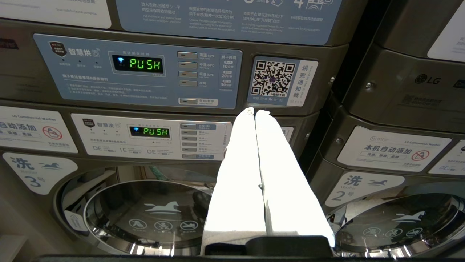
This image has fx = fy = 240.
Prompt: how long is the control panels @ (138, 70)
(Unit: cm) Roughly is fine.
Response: Maybe 28 centimetres.

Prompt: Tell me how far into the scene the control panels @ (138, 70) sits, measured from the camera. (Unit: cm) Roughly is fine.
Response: Roughly 35 centimetres.

